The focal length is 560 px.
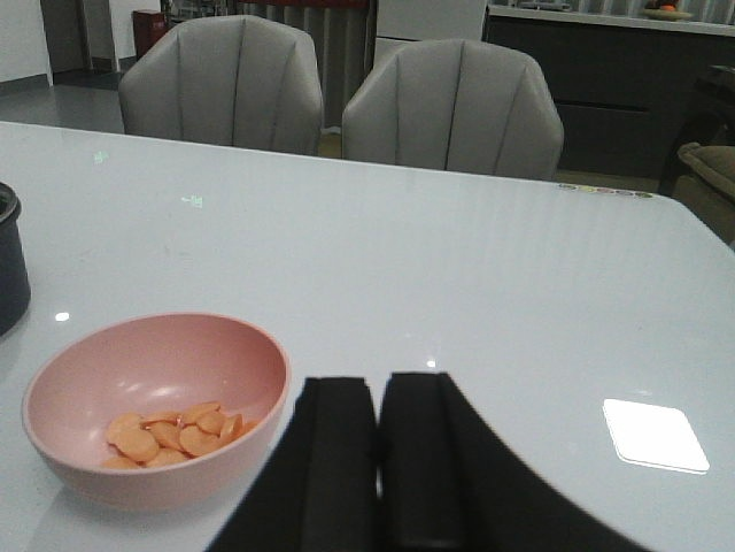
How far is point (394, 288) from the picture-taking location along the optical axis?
0.54m

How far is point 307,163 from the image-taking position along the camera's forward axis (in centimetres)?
88.0

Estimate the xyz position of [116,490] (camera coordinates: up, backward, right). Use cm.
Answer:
(-10.4, -26.1, -11.4)

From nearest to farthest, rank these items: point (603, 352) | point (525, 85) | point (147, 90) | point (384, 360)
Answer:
point (384, 360), point (603, 352), point (525, 85), point (147, 90)

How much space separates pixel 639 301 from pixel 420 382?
0.51 meters

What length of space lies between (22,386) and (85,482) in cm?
15.6

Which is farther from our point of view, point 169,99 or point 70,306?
point 169,99

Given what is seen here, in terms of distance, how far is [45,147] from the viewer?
859 millimetres

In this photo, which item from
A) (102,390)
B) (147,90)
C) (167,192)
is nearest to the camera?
(102,390)

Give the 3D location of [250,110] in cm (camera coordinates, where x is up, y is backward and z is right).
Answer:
(36.0, -135.3, -27.2)

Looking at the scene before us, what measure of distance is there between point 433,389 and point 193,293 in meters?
0.43

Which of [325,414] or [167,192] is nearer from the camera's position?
[325,414]

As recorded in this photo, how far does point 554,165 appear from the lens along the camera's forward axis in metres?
1.15

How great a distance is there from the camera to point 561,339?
1.577ft

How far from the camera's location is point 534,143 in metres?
1.17

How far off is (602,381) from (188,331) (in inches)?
12.00

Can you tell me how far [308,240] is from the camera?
62.5cm

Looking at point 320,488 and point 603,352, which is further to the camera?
point 603,352

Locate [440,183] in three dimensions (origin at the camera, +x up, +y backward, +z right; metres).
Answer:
(0.117, -0.842, 0.112)

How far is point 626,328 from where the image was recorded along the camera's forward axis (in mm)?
505

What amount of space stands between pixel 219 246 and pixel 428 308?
0.23 metres

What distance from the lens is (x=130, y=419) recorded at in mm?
342

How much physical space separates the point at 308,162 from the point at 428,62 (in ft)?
1.72
